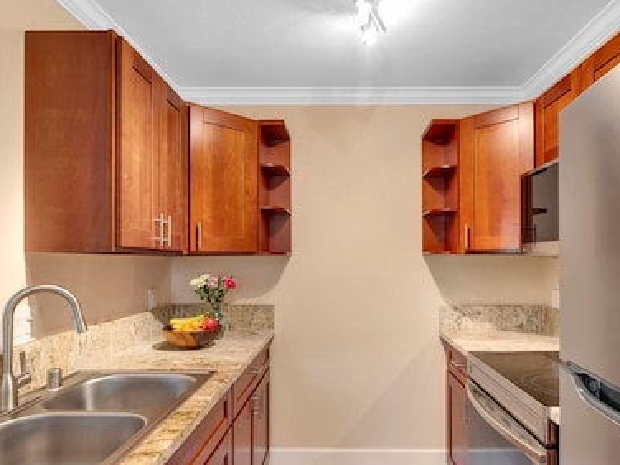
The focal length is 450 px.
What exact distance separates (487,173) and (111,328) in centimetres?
215

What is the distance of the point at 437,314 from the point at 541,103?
1.43m

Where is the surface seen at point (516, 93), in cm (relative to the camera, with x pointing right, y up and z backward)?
(140, 92, -301)

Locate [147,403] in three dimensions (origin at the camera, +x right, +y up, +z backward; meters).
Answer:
(-0.64, -0.68, -1.78)

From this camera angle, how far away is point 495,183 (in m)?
2.45

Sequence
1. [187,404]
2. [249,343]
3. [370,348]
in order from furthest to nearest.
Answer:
[370,348], [249,343], [187,404]

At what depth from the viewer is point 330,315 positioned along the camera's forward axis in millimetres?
3039

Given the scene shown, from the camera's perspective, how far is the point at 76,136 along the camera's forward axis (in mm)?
1715

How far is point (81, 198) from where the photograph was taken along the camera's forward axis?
1.69 m

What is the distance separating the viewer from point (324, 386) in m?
3.00

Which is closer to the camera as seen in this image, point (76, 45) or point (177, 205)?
point (76, 45)

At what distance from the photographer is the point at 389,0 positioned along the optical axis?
2112 mm

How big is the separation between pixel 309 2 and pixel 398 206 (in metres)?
1.40

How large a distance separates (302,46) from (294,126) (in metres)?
0.68

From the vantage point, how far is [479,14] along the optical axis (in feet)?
7.21

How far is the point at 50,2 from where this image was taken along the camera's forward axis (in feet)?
6.55

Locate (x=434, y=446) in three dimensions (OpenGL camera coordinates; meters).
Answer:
(0.85, -1.45, -2.89)

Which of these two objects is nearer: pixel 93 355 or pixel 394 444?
pixel 93 355

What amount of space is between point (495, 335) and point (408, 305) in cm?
59

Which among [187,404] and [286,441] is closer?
[187,404]

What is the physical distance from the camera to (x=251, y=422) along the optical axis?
91.6 inches

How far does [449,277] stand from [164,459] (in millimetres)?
2325

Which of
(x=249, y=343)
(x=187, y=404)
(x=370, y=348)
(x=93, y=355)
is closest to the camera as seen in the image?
(x=187, y=404)
